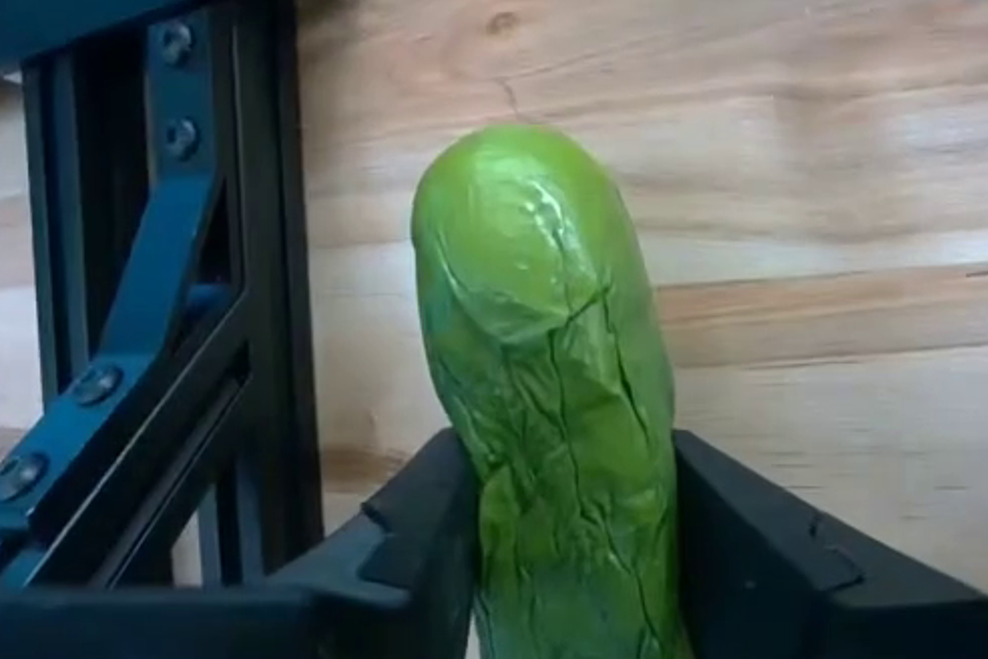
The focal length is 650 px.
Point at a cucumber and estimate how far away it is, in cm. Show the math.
Pixel: (537, 302)
Opposite edges: (460, 437), (670, 401)
Span in pixels = sqrt((670 - 460)^2 + (437 - 401)^2) = 213 px
Physical span ≈ 2.9 cm
Distance from the camera = focal length * physical span / span in pixels = 650 * 2.9 / 213 = 8.8 cm
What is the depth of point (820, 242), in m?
0.12
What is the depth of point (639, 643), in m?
0.09
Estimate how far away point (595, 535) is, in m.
0.09
